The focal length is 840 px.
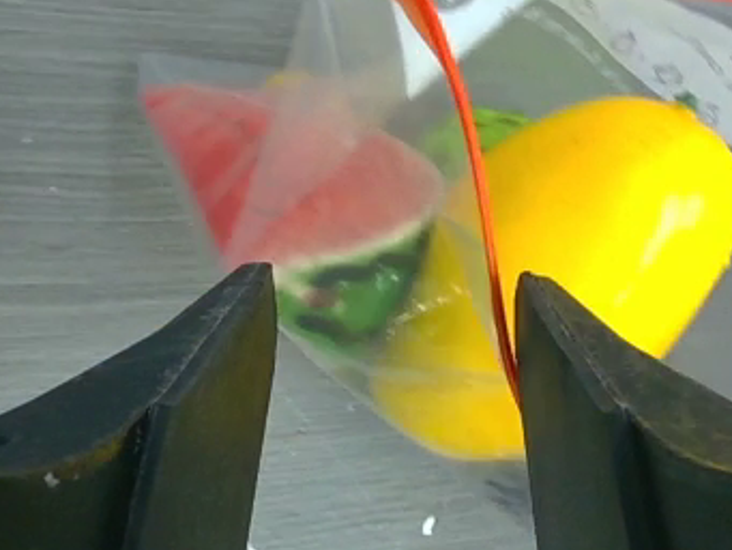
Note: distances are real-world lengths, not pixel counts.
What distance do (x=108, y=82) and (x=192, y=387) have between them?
0.293 m

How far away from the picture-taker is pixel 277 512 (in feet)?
1.276

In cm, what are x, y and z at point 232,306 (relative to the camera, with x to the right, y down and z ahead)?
(-2.0, 0.4, 12.6)

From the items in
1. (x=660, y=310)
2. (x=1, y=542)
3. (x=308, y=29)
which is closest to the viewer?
(x=1, y=542)

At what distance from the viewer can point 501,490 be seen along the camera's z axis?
42.7 cm

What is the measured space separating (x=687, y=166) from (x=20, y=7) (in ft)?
0.912

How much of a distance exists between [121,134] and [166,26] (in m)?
0.052

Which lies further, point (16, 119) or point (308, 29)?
point (308, 29)

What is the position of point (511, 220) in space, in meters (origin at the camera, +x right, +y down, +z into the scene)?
(0.036, -0.014, 0.206)

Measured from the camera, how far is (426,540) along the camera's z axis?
1.356ft

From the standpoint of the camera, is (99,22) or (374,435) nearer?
(99,22)

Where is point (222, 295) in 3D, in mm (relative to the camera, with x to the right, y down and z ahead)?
(-22, 3, 134)

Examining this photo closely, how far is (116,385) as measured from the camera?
0.096m

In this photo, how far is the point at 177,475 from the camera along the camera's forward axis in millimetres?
89

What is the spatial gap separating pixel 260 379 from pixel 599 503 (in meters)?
0.066

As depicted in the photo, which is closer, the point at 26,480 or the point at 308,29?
the point at 26,480

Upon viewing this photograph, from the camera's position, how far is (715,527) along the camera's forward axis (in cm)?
5.5

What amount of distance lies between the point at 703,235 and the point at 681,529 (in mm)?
153

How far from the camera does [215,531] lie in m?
0.106

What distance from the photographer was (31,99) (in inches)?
13.68

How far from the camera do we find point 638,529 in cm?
7.3

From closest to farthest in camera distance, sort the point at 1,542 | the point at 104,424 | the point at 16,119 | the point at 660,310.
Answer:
the point at 1,542
the point at 104,424
the point at 660,310
the point at 16,119

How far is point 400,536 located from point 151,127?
0.220 meters
